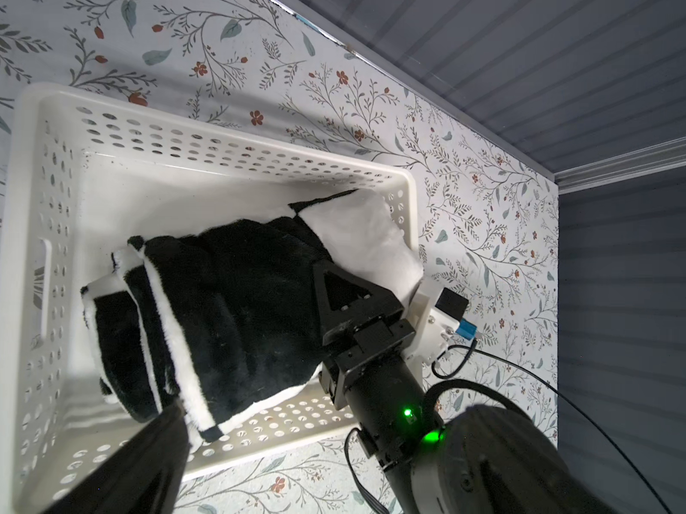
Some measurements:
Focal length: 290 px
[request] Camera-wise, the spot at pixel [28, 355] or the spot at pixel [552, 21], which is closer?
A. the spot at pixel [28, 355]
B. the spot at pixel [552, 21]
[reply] A
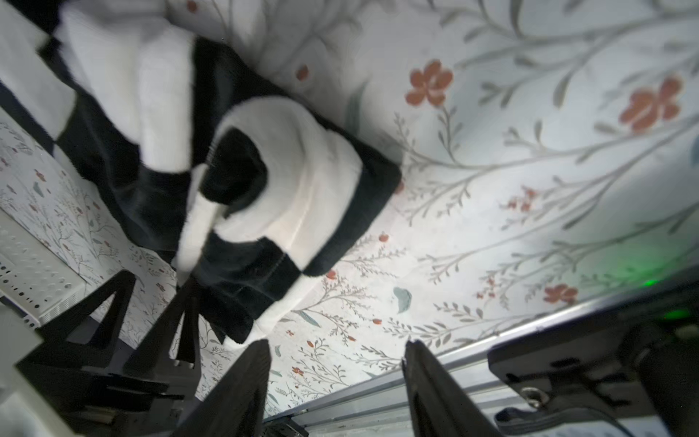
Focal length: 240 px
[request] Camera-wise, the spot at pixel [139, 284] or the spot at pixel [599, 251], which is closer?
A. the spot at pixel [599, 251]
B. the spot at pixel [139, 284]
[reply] A
